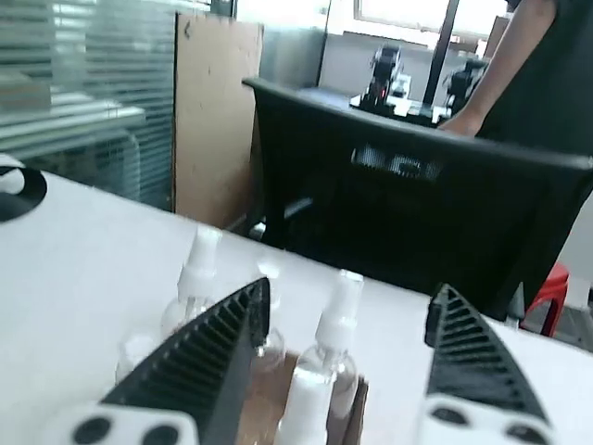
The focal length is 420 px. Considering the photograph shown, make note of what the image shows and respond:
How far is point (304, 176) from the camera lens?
74.7 centimetres

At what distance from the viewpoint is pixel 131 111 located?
1.062 meters

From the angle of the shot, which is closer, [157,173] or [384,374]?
[384,374]

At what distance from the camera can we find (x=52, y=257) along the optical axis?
18.98 inches

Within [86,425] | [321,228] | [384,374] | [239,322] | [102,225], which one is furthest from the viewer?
[321,228]

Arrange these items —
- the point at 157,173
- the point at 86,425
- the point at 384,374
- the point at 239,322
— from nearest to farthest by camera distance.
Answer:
the point at 86,425 < the point at 239,322 < the point at 384,374 < the point at 157,173

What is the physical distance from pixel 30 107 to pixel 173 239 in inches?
21.41

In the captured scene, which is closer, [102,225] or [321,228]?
[102,225]

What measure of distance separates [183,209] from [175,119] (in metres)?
0.276

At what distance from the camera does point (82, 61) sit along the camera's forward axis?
90.5cm

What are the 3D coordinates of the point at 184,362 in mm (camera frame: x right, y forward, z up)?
(-27, 93, -31)

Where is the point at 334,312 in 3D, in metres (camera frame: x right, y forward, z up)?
(0.018, 0.256, -0.055)

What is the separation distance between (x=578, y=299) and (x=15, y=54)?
224.5 centimetres

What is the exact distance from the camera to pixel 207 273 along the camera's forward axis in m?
0.275

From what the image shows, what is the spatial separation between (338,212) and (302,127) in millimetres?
169

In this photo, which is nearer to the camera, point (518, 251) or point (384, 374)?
point (384, 374)

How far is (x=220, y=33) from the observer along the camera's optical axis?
1.215 metres

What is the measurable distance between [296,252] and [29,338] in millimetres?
516

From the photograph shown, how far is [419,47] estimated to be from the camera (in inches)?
77.86

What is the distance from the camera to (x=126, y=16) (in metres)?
0.961

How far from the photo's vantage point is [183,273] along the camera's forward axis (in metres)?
0.271

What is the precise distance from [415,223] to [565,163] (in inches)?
9.22

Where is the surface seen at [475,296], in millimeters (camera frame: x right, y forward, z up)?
(295, 728, -128)
